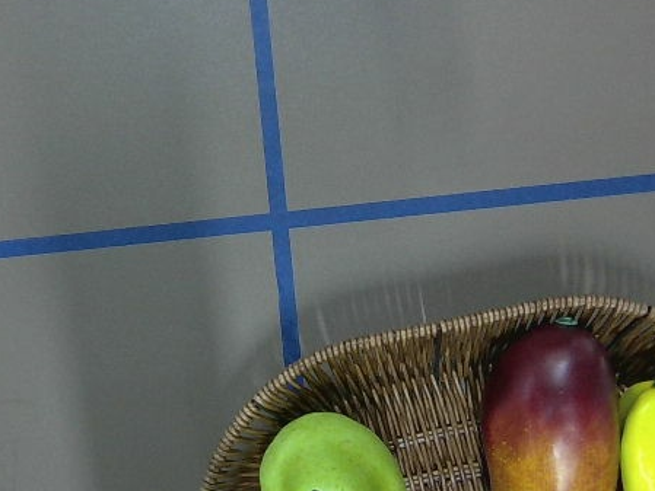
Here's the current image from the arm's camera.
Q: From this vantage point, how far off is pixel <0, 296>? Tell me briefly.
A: Approximately 0.388 meters.
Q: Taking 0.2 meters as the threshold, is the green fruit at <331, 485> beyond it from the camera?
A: yes
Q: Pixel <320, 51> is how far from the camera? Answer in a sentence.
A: That's 0.388 meters.
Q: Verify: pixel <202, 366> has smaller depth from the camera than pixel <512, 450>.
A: no
